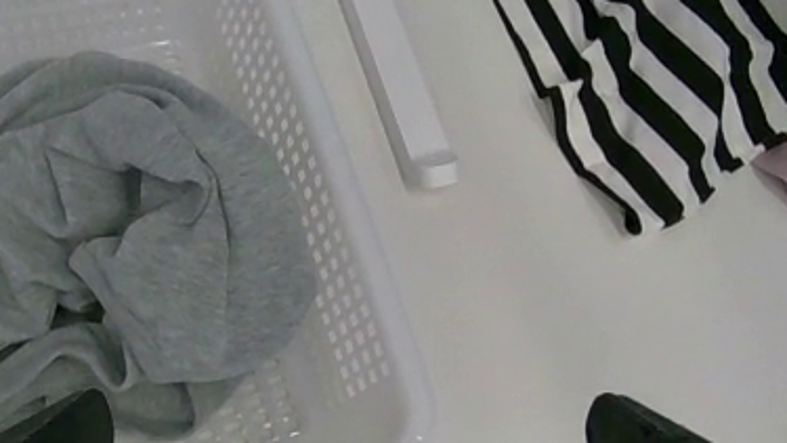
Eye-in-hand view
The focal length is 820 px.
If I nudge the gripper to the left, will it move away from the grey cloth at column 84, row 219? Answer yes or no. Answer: no
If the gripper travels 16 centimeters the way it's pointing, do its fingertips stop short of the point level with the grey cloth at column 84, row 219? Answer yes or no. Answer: yes
